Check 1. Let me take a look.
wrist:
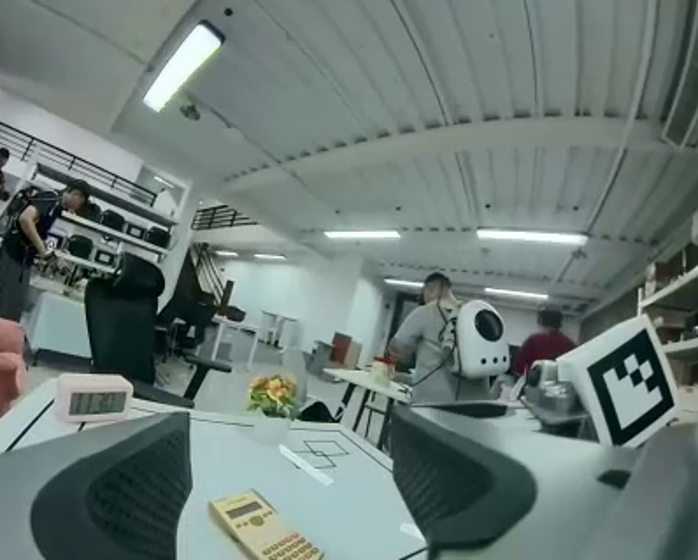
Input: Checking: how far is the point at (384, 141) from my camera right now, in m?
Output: Close to 2.4 metres.
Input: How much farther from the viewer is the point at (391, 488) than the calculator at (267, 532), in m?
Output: About 0.2 metres further away.
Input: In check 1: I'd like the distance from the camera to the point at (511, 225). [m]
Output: Looks like 3.5 metres.
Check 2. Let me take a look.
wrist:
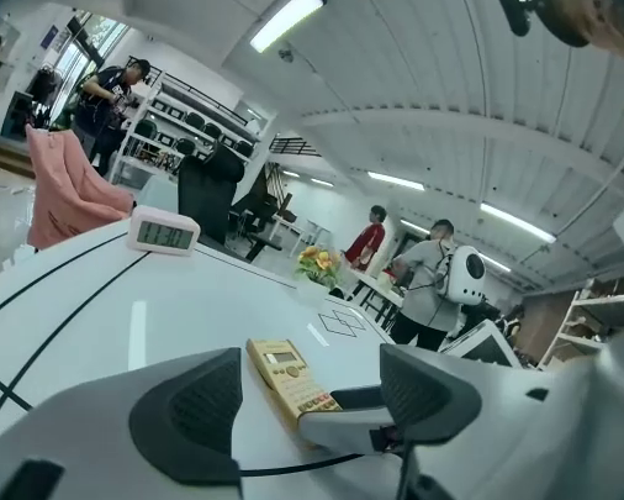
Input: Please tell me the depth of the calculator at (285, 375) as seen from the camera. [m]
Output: That's 0.2 metres.
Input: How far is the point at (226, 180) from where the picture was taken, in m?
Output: Maybe 1.0 metres.
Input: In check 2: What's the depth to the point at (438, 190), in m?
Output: The depth is 3.4 metres.
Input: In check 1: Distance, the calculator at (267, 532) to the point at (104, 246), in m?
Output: 3.4 metres
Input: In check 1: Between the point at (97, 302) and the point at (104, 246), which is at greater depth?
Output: I'd go with the point at (104, 246).
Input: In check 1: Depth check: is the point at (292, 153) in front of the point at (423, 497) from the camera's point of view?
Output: nope
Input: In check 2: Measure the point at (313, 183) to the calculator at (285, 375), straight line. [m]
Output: Around 5.4 metres.
